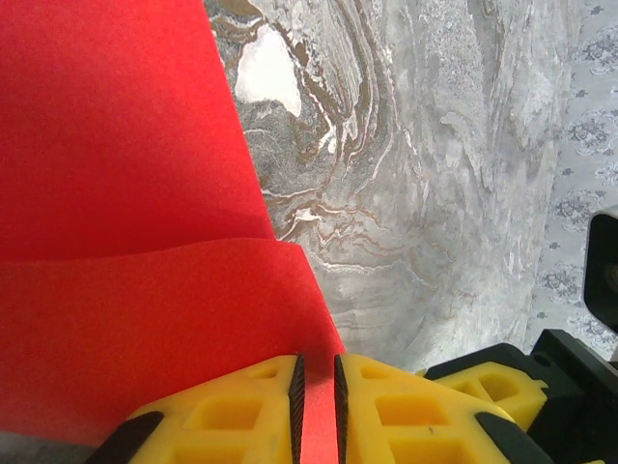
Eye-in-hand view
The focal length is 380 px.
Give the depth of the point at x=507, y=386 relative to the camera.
Approximately 12.8 cm.
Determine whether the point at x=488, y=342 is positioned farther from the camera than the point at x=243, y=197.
Yes.
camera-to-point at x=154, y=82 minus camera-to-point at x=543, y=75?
Approximately -28.8 cm.
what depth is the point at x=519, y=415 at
Approximately 12.1 cm.
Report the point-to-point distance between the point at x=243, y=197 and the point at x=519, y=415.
Approximately 11.2 cm.
